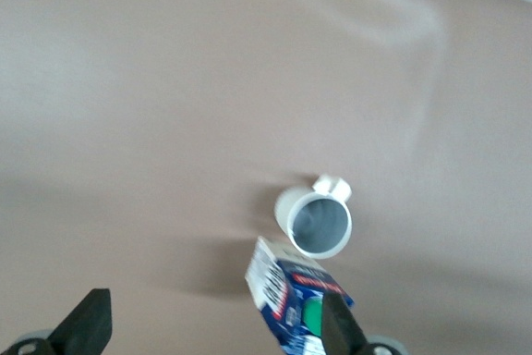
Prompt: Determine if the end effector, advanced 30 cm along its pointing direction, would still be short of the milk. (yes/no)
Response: no

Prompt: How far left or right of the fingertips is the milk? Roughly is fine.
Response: right by 7 cm

